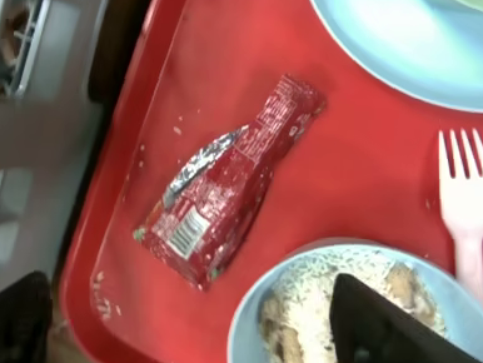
To line up with the gripper, the light blue plate at column 471, row 60 should be shifted sideways, as seen in the image, to the left.
Decreasing the gripper's distance from the red tray at column 234, row 31 requires a lateral move to the right.
